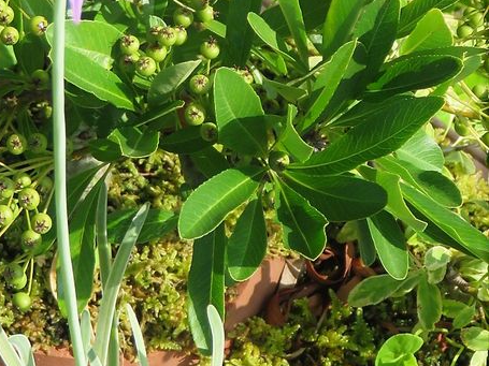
[INFO] further back: the green flower stem located at (67, 254) or the green leaf located at (373, 135): The green leaf
